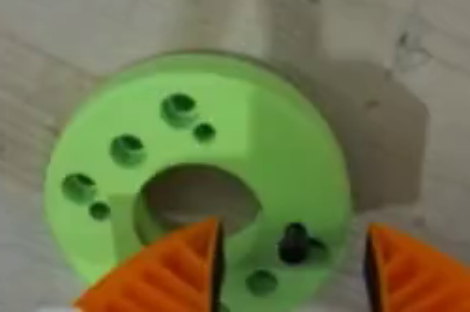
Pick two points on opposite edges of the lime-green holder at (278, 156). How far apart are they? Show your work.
True span ≈ 8.5 cm
Edges: (58, 135), (347, 230)
Apparent span = √((347 − 58)² + (230 − 135)²) = 304 px
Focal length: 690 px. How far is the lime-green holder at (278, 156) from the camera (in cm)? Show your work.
Distance = focal length × true span ÷ apparent span = 690 × 8.5 ÷ 304 = 19.3 cm
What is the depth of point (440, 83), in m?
0.20
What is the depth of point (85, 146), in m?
0.19
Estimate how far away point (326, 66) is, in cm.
19.3
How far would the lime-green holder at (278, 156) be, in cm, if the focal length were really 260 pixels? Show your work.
Distance = focal length × true span ÷ apparent span = 260 × 8.5 ÷ 304 = 7.3 cm
